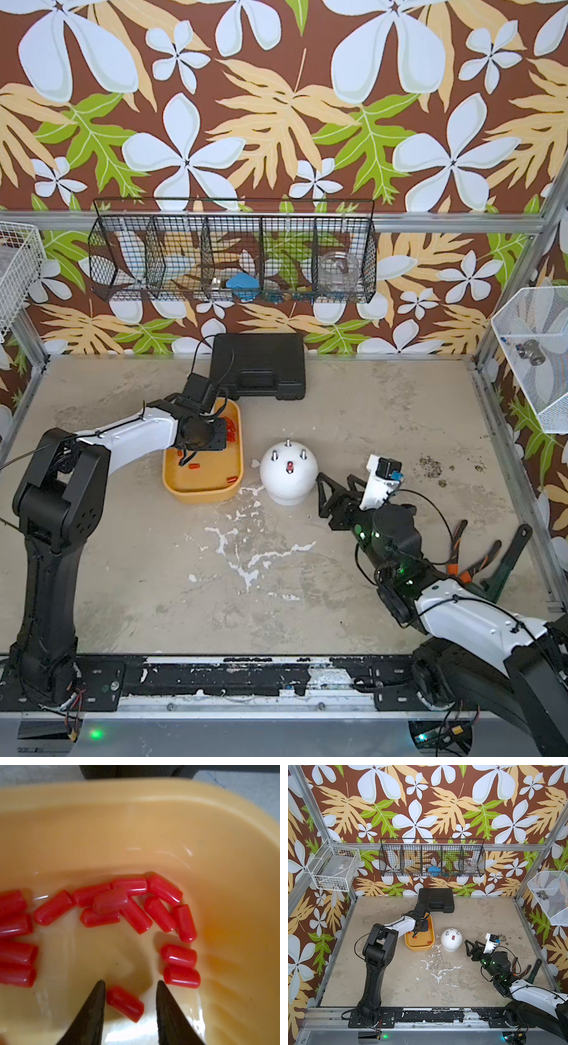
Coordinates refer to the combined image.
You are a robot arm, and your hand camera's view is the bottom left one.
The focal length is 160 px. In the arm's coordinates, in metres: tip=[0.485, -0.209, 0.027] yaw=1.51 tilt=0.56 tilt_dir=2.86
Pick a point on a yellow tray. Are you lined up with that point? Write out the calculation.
Yellow tray: at (273, 886)
Going straight down, the gripper lands at: (130, 987)
Error right in the picture ≈ 0.039 m
Error up in the picture ≈ 0.051 m
Picture right, in the arm's axes = (cos(yaw), sin(yaw)) = (cos(1.51), sin(1.51)) = (0.061, 0.998)
Picture up, in the arm's axes = (-sin(yaw), cos(yaw)) = (-0.998, 0.061)
Move = error right × picture right + error up × picture up = 0.039 × (0.061, 0.998) + 0.051 × (-0.998, 0.061) = (-0.049, 0.042) m
New position = tip + move = (0.485, -0.209) + (-0.049, 0.042) = (0.436, -0.167) m
Distance to move = √((-0.049)² + 0.042²) = 0.065 m
Lined up (within 0.02 m)? 0.065 ≥ 0.02, so no
